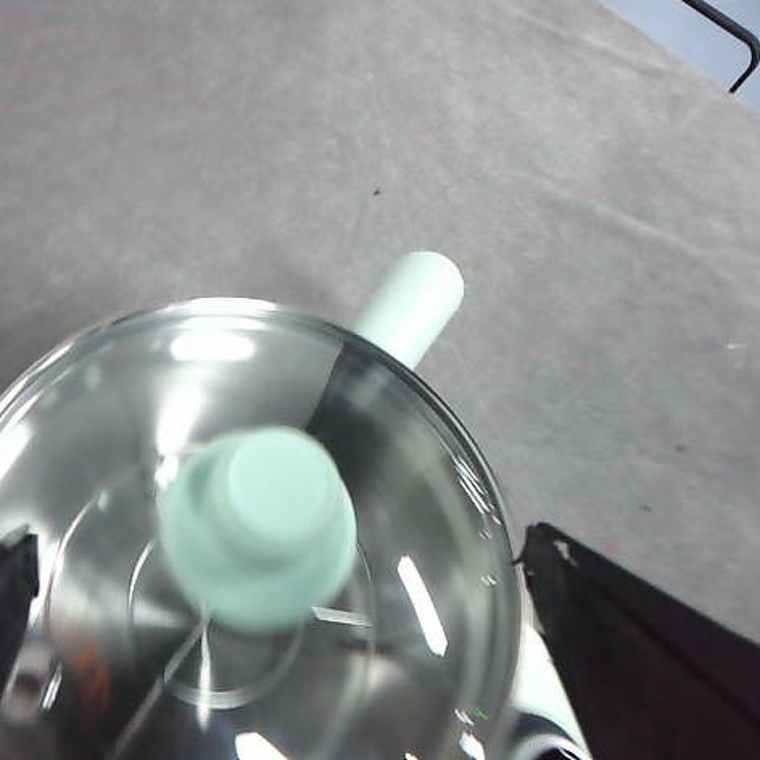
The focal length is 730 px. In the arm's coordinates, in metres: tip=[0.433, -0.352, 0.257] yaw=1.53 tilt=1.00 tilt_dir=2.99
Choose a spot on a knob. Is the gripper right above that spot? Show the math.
Knob: pixel (258, 527)
Going straight down, the gripper lands at: (232, 687)
Offset right in the image ≈ -0.001 m
Offset up in the image ≈ 0.019 m
Image right, in the arm's axes = (cos(yaw), sin(yaw)) = (cos(1.53), sin(1.53)) = (0.041, 0.999)
Image up, in the arm's axes = (-sin(yaw), cos(yaw)) = (-0.999, 0.041)
Move = offset right * image right + offset up * image up = -0.001 * (0.041, 0.999) + 0.019 * (-0.999, 0.041) = (-0.019, 0.000) m
Goal = tip + move = (0.433, -0.352) + (-0.019, 0.000) = (0.414, -0.352) m
Length of the move = sqrt((-0.019)^2 + 0.000^2) = 0.019 m
Lined up (within 0.02 m)? 0.019 < 0.02, so yes
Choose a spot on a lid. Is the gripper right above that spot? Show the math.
Lid: pixel (224, 536)
Going straight down, the gripper lands at: (232, 687)
Offset right in the image ≈ -0.008 m
Offset up in the image ≈ 0.020 m
Image right, in the arm's axes = (cos(yaw), sin(yaw)) = (cos(1.53), sin(1.53)) = (0.041, 0.999)
Image up, in the arm's axes = (-sin(yaw), cos(yaw)) = (-0.999, 0.041)
Move = offset right * image right + offset up * image up = -0.008 * (0.041, 0.999) + 0.020 * (-0.999, 0.041) = (-0.020, -0.007) m
Goal = tip + move = (0.433, -0.352) + (-0.020, -0.007) = (0.413, -0.359) m
Length of the move = sqrt((-0.020)^2 + (-0.007)^2) = 0.021 m
Lined up (within 0.02 m)? 0.021 >= 0.02, so no
